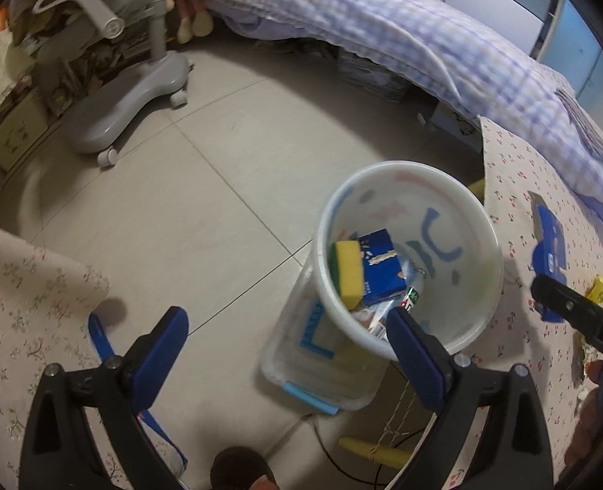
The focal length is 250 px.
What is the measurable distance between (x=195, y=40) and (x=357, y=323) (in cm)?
161.1

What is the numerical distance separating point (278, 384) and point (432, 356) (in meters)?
0.289

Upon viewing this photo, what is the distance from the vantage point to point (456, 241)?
0.251m

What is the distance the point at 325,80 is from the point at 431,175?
0.791m

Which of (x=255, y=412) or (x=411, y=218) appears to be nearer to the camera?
(x=411, y=218)

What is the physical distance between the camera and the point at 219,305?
461 millimetres

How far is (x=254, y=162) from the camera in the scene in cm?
60.2

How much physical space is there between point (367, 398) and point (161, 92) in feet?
3.293

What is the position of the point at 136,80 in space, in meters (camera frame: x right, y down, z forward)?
(-0.597, -0.607, 0.608)

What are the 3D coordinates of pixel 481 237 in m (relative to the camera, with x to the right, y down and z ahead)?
(0.183, -0.007, 0.204)

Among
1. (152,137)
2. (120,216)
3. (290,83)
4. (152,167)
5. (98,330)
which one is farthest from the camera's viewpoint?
(290,83)

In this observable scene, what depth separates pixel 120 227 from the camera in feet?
1.656

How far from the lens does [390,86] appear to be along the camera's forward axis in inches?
28.32

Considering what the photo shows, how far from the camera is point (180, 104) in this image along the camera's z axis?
684 mm

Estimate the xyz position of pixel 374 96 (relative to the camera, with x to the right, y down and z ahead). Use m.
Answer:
(0.280, -0.548, 0.775)

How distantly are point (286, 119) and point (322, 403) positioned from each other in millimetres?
714

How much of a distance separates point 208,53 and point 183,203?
913 millimetres

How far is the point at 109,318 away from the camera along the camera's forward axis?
41.8 centimetres

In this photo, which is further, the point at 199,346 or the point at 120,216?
the point at 120,216

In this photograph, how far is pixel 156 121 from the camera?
66.1 cm

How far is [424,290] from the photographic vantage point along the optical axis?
12.83 inches

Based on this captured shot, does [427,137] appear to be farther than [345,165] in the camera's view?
Yes

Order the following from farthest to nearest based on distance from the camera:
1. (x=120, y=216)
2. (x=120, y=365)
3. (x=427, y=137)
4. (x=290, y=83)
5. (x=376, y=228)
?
(x=290, y=83) > (x=427, y=137) > (x=120, y=216) > (x=376, y=228) > (x=120, y=365)
